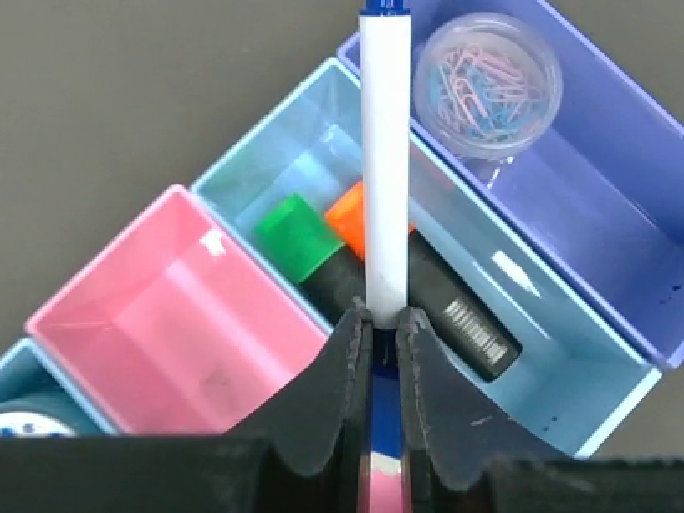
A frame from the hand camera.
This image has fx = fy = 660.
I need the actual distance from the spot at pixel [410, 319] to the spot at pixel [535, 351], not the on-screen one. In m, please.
0.184 meters
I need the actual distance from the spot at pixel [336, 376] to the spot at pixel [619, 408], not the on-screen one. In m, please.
0.161 meters
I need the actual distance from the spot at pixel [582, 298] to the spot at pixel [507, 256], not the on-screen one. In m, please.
0.035 meters
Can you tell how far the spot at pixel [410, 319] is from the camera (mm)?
133 millimeters
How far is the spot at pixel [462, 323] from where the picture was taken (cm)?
28.7 centimeters
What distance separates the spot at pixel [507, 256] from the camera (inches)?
10.1 inches
